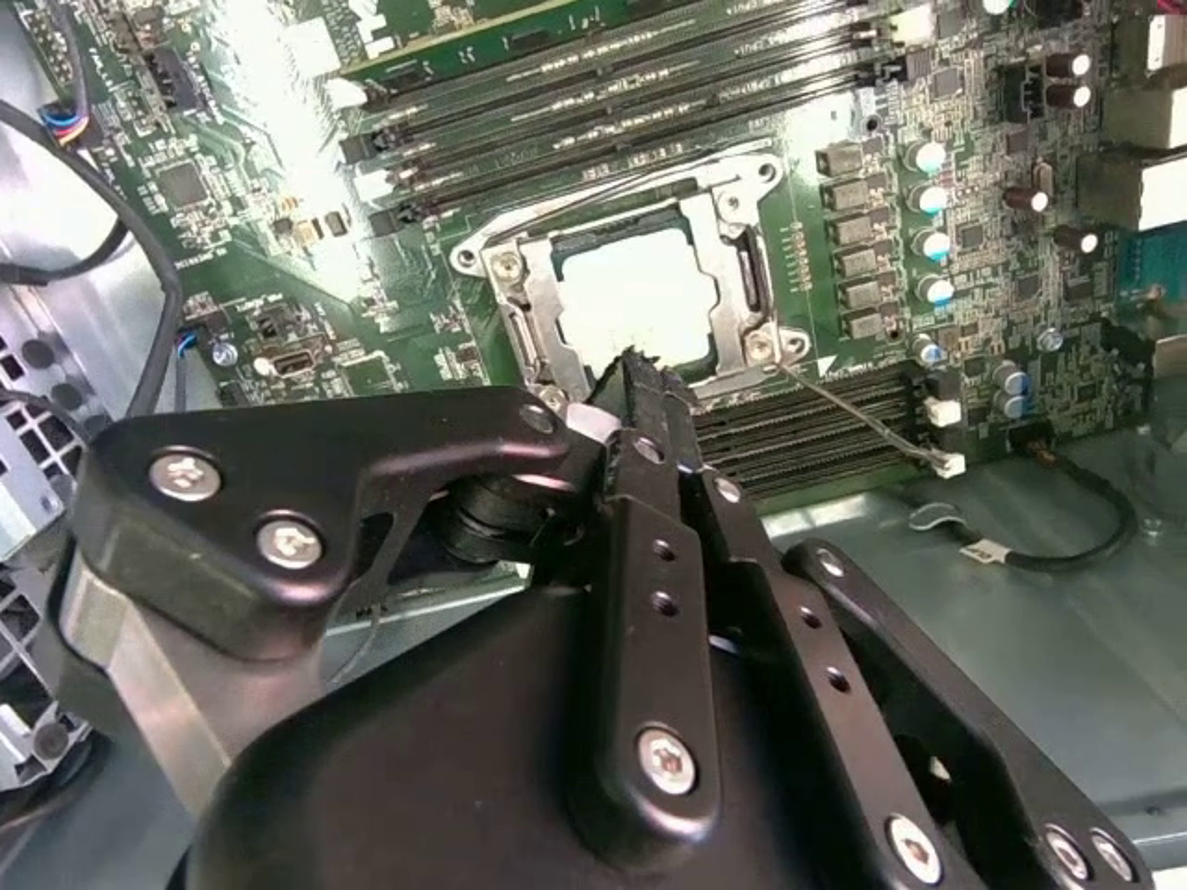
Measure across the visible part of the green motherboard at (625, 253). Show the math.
True size ≈ 29.8 cm
Edge pixels: (173, 253), (1132, 253)
Size in the image = 1132 - 173 = 959 px
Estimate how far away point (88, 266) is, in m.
0.232
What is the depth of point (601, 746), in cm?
6.1
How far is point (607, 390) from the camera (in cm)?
15.9
